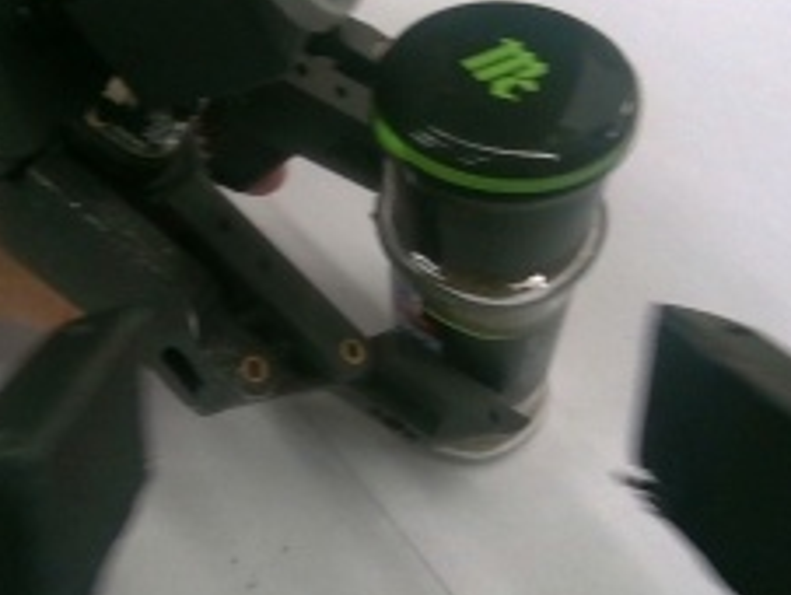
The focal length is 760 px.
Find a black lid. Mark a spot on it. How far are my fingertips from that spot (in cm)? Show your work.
Where the fingertips would meet: at (383, 369), depth ≈ 11.2 cm
Black lid: at (509, 96), depth ≈ 11.2 cm
Forward = object depth − fingertip depth = 11.2 − 11.2 = 0.0 cm
Right of the fingertips ≈ 1.8 cm
Down from the fingertips ≈ -4.0 cm
Distance = √(forward² + right² + down²) = √(0.0² + 1.8² + (-4.0)²) = 4.4 cm
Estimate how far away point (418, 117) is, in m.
0.11
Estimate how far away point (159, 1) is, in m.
0.10
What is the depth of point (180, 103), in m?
0.11
